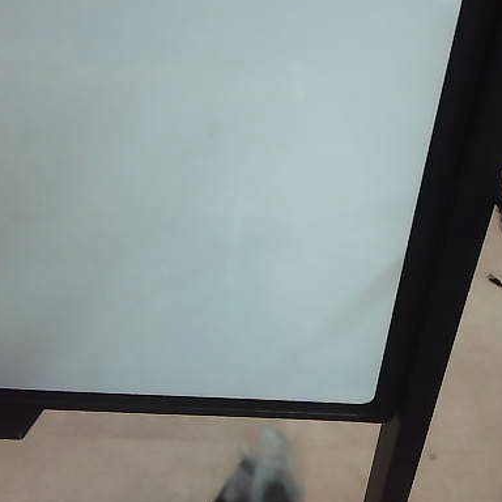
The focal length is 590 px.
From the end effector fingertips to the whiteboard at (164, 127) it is 0.22 m.
